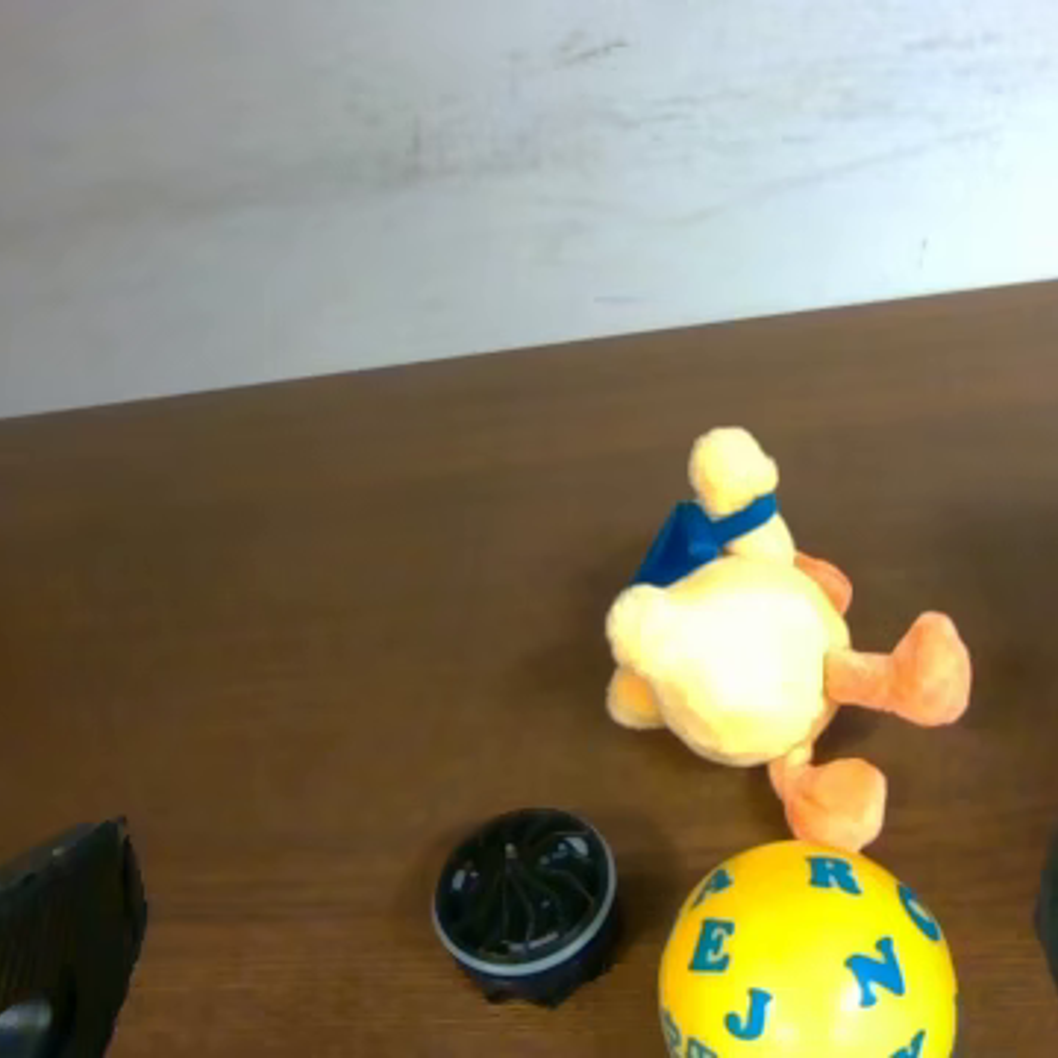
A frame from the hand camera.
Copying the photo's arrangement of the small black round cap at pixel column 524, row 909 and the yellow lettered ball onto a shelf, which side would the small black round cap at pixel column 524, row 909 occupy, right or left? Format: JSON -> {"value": "left"}
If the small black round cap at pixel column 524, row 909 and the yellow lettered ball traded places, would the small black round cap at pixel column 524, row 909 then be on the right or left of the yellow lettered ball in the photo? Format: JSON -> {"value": "right"}
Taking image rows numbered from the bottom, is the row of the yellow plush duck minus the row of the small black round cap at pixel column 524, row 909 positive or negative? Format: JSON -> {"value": "positive"}
